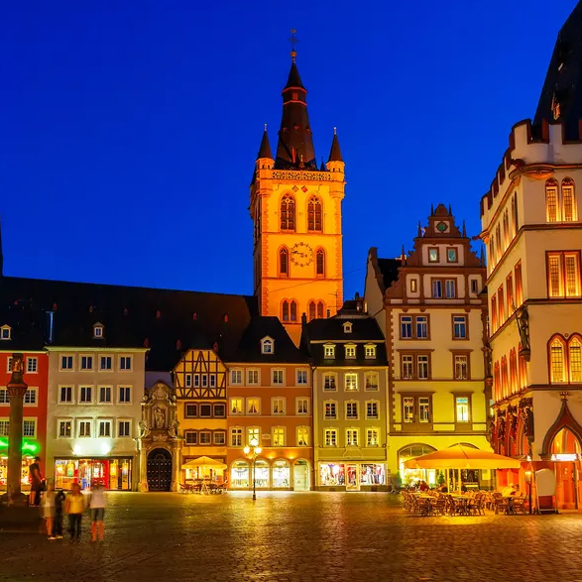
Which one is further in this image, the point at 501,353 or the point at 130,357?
the point at 130,357

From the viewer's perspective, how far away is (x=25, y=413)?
244 ft

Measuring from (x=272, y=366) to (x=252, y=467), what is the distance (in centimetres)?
757

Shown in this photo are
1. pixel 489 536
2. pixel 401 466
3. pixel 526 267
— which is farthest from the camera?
pixel 401 466

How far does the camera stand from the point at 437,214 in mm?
73657

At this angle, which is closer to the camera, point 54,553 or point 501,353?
point 54,553

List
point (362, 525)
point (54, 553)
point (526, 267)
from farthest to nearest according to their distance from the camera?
point (526, 267), point (362, 525), point (54, 553)

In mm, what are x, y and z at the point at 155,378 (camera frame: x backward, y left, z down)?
(-79592, 10291, 6611)

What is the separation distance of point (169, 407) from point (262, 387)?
7.01 metres

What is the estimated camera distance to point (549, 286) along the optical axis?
4081 cm

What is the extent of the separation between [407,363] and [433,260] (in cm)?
750

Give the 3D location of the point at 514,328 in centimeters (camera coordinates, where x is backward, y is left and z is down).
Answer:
(-4414, -937, 158)

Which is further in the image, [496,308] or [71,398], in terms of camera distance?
[71,398]

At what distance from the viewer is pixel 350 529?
3076cm

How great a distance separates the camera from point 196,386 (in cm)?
7716

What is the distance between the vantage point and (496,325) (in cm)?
4990

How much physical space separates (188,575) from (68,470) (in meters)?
57.1

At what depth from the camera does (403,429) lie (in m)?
73.5

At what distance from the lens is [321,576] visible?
18291 millimetres

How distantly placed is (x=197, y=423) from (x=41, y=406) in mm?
11218

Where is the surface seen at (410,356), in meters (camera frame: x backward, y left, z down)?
(-74.26, -8.48, 4.62)

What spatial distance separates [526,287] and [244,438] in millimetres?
38801

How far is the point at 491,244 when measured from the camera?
50.9 metres
